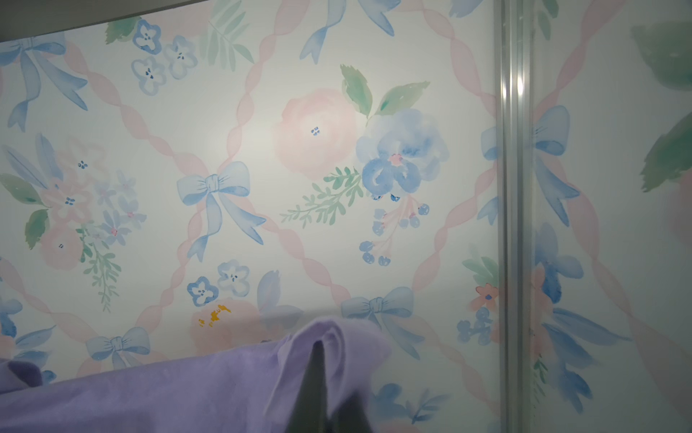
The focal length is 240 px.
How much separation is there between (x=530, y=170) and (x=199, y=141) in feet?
1.85

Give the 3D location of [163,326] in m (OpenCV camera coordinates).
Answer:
(-0.344, 0.216, 0.511)

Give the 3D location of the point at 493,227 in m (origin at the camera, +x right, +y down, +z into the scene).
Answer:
(0.303, 0.019, 0.438)

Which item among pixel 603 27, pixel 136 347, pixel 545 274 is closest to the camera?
pixel 603 27

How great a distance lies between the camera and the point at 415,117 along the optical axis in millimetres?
415

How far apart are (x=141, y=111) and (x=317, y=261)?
413 mm

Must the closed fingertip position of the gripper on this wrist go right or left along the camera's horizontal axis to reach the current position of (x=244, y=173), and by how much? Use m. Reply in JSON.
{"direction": "left", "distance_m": 0.153}

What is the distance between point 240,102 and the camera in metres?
0.43

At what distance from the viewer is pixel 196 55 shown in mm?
421

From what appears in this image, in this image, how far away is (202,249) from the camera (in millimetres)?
480

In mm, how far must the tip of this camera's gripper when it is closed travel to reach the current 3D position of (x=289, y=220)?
377

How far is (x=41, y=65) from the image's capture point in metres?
0.44

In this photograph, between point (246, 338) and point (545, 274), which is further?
point (246, 338)

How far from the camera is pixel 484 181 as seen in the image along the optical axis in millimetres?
425

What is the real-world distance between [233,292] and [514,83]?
0.60 meters

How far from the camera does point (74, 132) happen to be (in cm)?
45.3

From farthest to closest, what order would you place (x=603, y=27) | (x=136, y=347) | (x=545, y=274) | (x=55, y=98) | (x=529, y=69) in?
1. (x=136, y=347)
2. (x=55, y=98)
3. (x=545, y=274)
4. (x=529, y=69)
5. (x=603, y=27)

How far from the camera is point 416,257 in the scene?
45.8 cm

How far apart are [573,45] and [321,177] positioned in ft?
1.21

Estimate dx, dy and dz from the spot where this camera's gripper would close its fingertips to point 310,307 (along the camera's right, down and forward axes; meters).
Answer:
(-0.034, 0.120, 0.394)

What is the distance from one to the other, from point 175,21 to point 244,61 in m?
0.13

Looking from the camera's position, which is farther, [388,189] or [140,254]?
[140,254]

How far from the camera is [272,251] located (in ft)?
1.55

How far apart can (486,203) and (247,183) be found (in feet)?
1.43

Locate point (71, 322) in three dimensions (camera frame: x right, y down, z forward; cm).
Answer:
(-54.6, 21.1, 51.6)

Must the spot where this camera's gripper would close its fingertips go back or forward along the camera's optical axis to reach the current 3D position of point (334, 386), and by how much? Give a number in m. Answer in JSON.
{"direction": "back", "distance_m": 0.022}

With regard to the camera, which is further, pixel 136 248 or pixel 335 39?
pixel 136 248
